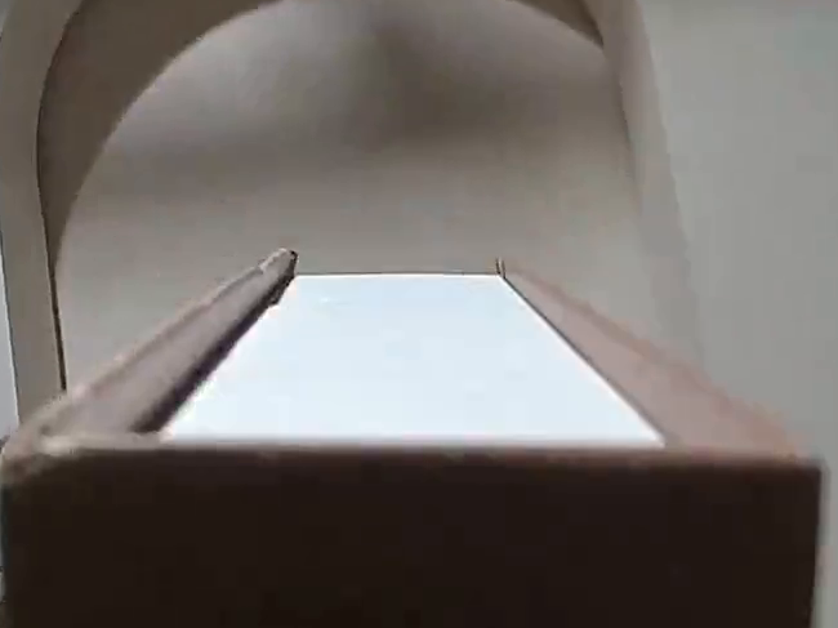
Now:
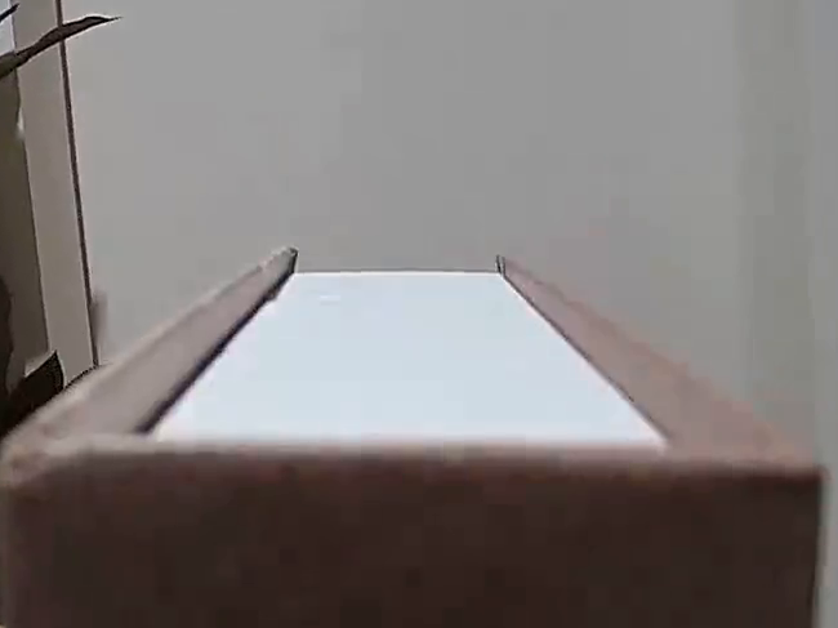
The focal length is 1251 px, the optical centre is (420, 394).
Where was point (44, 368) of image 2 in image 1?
out of view
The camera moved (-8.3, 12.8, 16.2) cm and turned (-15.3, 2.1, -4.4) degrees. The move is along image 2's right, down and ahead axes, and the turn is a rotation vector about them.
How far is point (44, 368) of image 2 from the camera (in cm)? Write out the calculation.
In image 1: out of view, so can't triangulate
Depth ~ 128.1 cm
